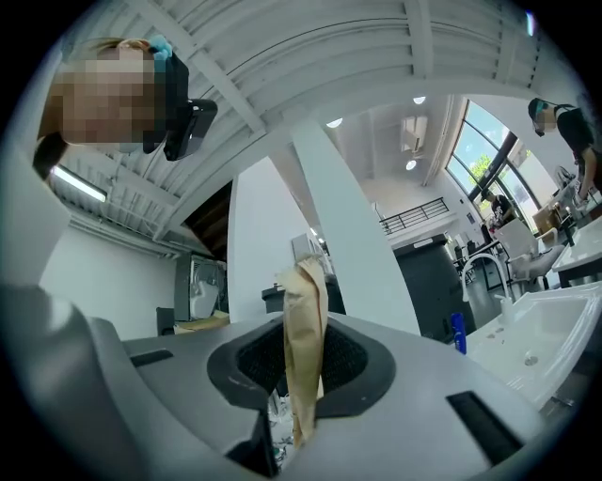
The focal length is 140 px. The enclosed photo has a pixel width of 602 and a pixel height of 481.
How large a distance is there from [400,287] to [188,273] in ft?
6.48

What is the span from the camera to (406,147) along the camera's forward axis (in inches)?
158.85

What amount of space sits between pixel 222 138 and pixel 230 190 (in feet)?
2.34

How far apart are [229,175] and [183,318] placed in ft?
5.77

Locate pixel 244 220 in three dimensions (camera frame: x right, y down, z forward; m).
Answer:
(-0.588, -0.218, 1.330)

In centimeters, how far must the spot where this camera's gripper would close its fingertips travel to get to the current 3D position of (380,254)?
42.0

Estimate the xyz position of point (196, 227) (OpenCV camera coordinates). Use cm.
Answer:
(-190.1, -25.8, 215.6)

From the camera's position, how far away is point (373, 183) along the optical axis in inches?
233.45

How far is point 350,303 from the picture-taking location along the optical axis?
0.43 meters

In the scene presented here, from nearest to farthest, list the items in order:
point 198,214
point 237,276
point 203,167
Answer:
point 237,276, point 203,167, point 198,214

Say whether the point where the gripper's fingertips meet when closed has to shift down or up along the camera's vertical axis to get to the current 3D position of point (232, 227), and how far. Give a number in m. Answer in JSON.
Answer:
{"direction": "up", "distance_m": 0.183}

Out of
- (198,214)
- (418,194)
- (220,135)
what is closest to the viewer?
(220,135)

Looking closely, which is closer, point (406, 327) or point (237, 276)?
point (406, 327)

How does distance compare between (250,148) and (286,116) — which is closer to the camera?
(286,116)

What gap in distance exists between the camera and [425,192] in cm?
481.4

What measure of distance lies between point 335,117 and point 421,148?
5.62 meters

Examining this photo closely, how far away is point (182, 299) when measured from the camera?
4.392 feet

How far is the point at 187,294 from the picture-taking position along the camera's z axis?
130.5cm

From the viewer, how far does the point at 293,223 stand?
8.903 ft

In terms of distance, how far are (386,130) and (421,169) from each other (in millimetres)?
2563

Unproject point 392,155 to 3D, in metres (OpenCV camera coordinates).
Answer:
(3.611, -3.548, 4.716)

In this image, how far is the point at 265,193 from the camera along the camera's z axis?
1.99 meters

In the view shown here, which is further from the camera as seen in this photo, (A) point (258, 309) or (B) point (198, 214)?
(B) point (198, 214)

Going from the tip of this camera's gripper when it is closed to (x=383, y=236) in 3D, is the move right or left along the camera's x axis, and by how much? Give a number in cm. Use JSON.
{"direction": "right", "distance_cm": 27.7}

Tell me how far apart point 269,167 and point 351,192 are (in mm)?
2506

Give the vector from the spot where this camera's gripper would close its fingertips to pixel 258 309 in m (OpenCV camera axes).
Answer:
(-0.367, 0.498, 0.967)

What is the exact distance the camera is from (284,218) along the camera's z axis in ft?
7.69
